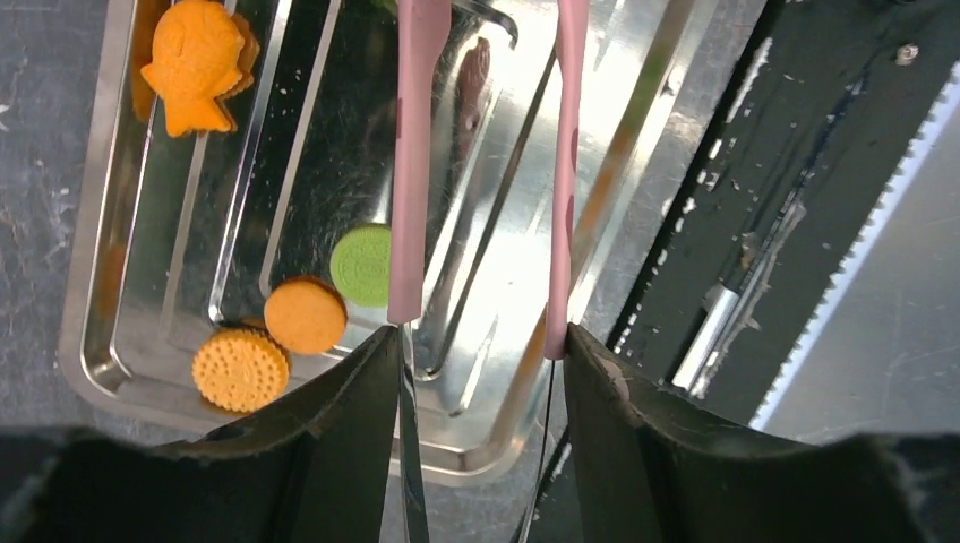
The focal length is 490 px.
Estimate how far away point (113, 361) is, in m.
0.264
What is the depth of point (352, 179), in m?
0.253
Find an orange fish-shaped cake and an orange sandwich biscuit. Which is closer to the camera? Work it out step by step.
Orange fish-shaped cake: pixel (191, 74), depth ≈ 21.5 cm
Orange sandwich biscuit: pixel (241, 364), depth ≈ 26.2 cm
Depths: 21.5 < 26.2
Closer to the camera: orange fish-shaped cake
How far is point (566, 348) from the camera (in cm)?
13.2
